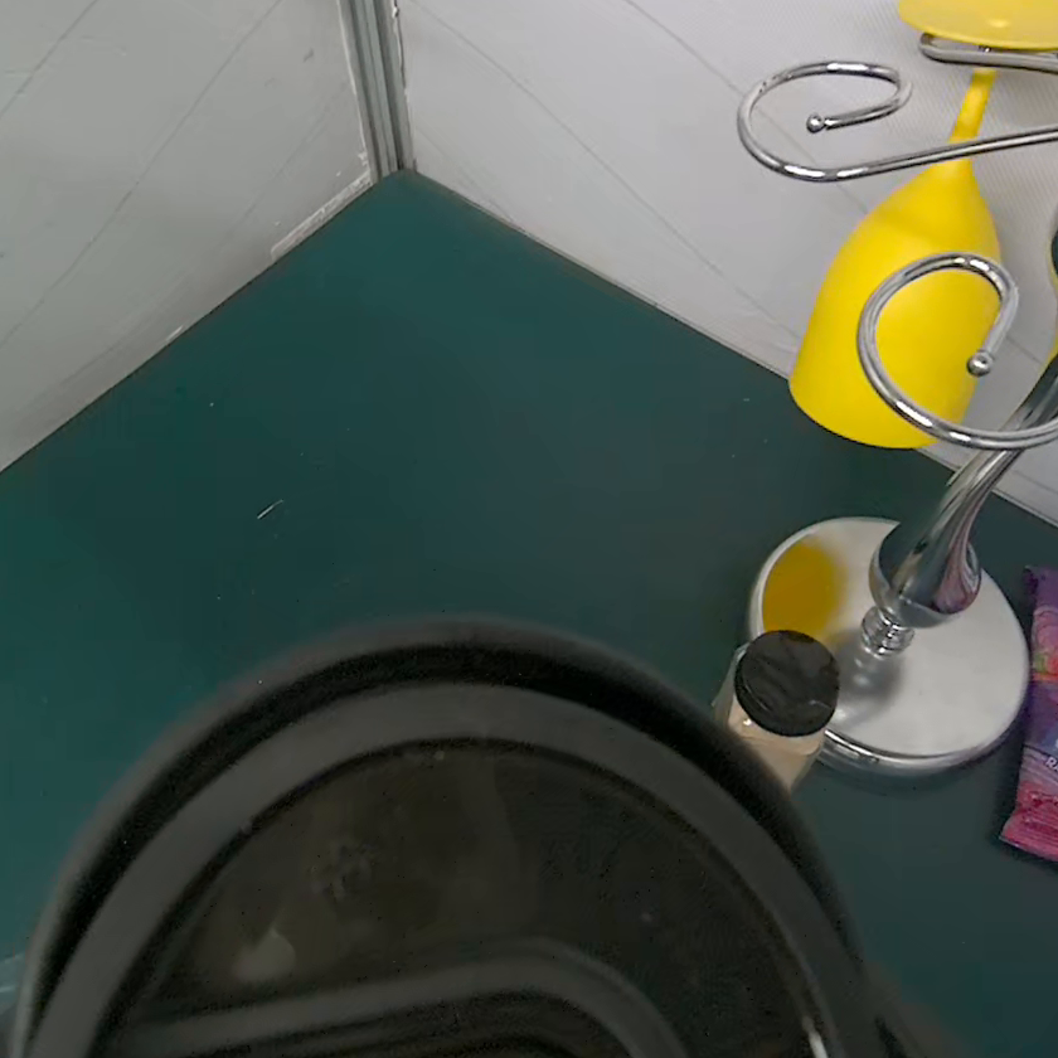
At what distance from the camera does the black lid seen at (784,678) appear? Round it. About 37 cm
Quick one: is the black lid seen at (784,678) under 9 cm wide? Yes
